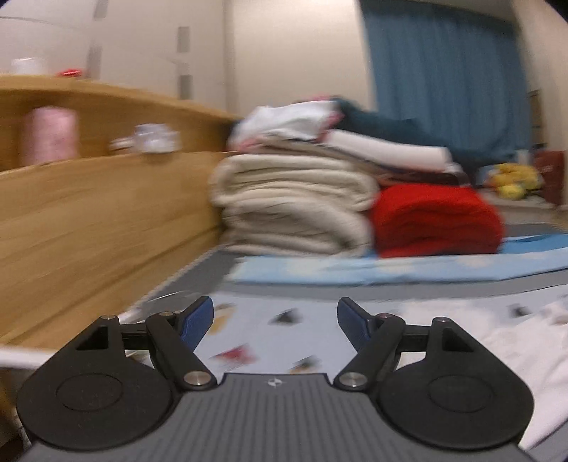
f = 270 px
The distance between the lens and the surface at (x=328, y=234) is 91.2 cm.
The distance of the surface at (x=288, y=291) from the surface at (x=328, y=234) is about 29.1 cm.
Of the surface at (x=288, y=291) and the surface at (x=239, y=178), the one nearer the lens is the surface at (x=288, y=291).
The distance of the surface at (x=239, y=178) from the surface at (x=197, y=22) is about 89.6 cm.
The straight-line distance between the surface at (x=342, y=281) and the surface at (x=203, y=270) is 46.9 cm.
